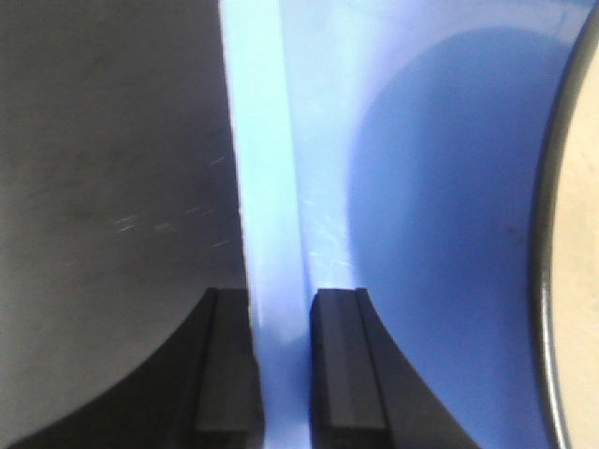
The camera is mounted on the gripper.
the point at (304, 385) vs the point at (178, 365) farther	the point at (304, 385)
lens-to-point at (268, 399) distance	0.093 m
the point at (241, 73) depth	0.105 m
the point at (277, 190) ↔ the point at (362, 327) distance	0.036 m
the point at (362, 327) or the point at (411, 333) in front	the point at (362, 327)
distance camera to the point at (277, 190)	0.106 m
